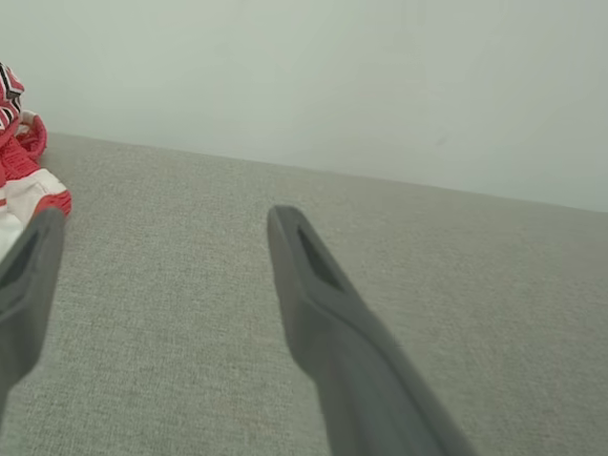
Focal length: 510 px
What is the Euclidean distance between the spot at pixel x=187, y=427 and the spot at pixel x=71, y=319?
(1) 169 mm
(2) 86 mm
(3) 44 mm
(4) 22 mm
2
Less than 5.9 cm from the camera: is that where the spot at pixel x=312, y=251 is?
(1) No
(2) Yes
1
